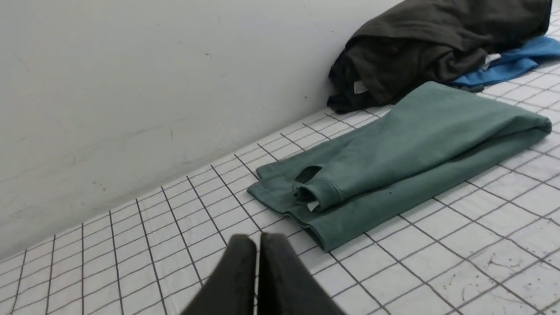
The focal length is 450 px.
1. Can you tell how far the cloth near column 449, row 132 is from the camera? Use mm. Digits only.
566
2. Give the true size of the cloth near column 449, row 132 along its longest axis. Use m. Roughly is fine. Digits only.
0.31
